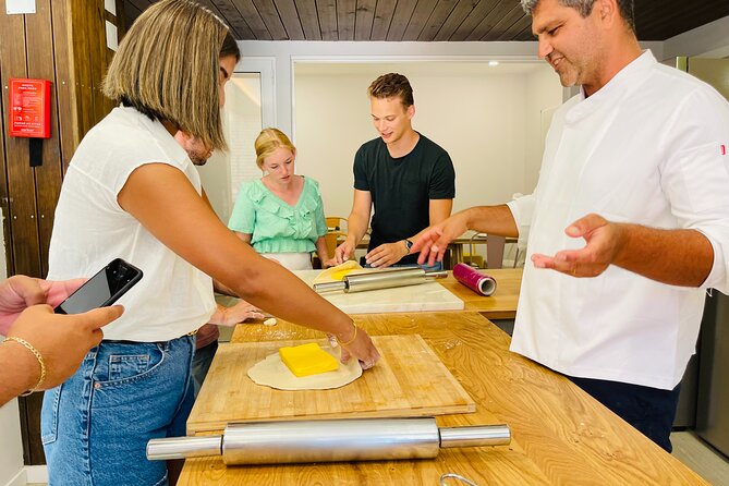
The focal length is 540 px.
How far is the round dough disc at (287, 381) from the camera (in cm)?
111.2
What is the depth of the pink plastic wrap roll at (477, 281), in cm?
202.3
